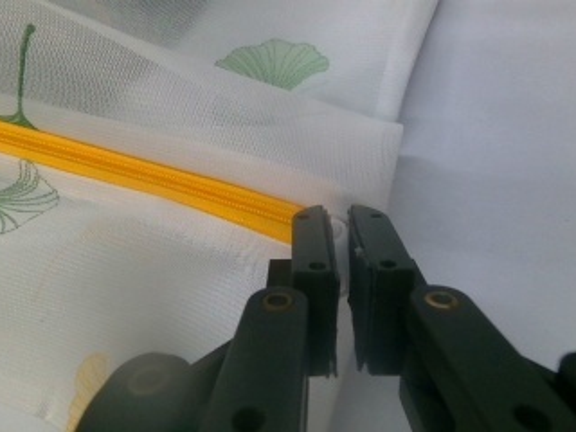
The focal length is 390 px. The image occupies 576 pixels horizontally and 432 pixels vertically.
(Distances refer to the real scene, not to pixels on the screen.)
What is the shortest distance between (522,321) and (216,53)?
0.172 m

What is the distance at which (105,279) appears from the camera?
15.5cm

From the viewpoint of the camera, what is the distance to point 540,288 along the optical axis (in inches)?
4.96

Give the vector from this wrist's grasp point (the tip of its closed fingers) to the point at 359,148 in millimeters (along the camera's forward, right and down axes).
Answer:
(16, 10, -31)

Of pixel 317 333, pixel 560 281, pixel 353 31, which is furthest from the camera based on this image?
pixel 353 31

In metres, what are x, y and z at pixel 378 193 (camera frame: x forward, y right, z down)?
(0.125, 0.029, -0.007)

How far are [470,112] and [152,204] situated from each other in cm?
12.9

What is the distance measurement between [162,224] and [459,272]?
0.111m

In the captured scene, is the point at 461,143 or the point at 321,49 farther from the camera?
the point at 321,49

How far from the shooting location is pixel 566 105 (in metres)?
0.138

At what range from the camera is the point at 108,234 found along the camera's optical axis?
15.6 cm

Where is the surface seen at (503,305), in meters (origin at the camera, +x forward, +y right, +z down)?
(0.128, 0.073, 0.030)

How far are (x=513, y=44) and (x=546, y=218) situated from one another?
0.235ft

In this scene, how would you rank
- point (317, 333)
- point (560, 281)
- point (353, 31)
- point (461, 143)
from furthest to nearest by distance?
point (353, 31) > point (461, 143) > point (560, 281) > point (317, 333)

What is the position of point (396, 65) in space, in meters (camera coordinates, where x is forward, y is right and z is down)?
(0.159, 0.045, -0.062)

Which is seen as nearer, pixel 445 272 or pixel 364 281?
pixel 364 281

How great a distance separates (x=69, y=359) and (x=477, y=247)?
15.8cm

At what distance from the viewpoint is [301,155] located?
0.443ft

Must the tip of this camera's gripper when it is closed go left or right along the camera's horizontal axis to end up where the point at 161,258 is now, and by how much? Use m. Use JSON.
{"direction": "left", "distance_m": 0.061}

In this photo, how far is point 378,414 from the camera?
0.130 m

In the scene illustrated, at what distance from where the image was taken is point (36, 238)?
0.166 m

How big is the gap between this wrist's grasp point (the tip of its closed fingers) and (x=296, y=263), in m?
0.031

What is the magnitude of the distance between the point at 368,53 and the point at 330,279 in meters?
0.121

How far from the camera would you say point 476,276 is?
133 mm

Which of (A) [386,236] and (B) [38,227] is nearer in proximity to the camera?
(A) [386,236]

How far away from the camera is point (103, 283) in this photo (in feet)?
0.509

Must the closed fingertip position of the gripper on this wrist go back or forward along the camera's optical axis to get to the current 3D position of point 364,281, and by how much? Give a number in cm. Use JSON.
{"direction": "back", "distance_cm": 2.8}
